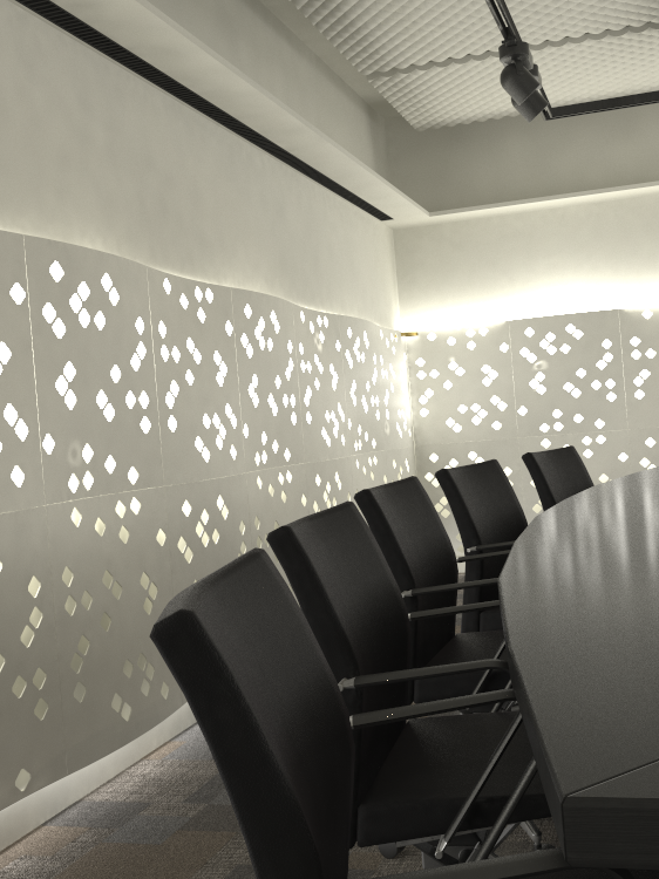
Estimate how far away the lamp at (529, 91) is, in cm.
357.1
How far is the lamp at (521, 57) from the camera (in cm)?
335.6
